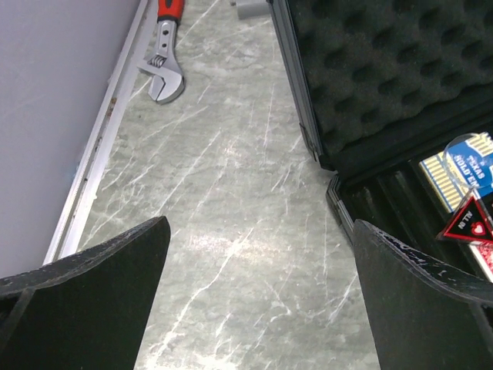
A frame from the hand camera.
Should the TCP slide left or right to align with the red-handled wrench seen at 159,65?
left

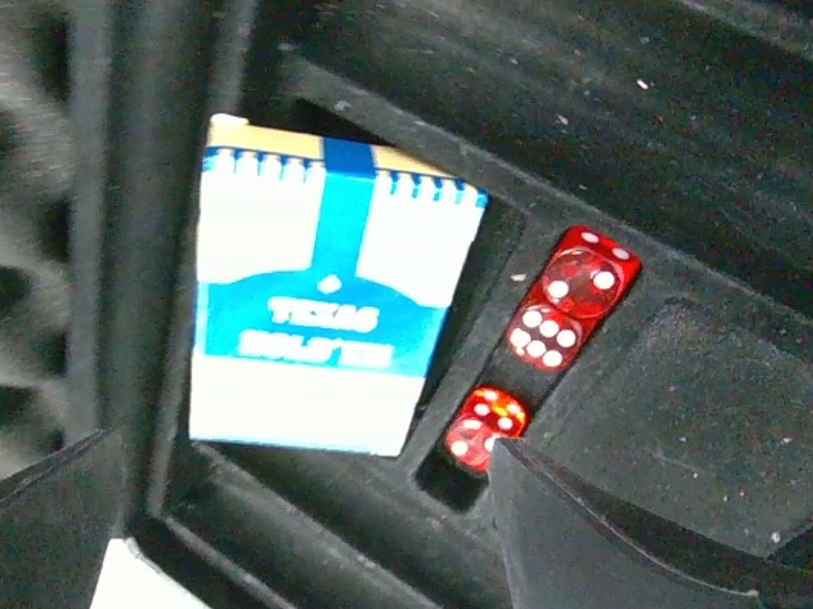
Should the TCP slide left or right to align with the red die seen at 491,421?
right

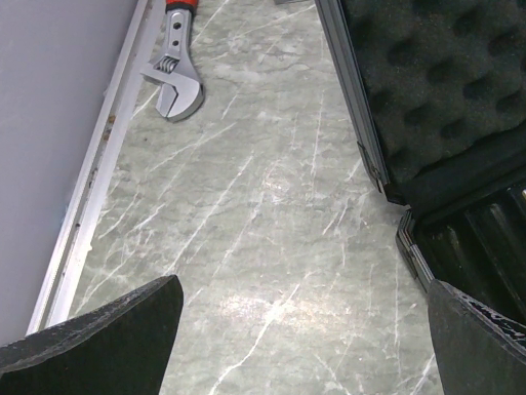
Should the TCP slide left or right to align with the red-handled steel wrench seen at 169,70?
left

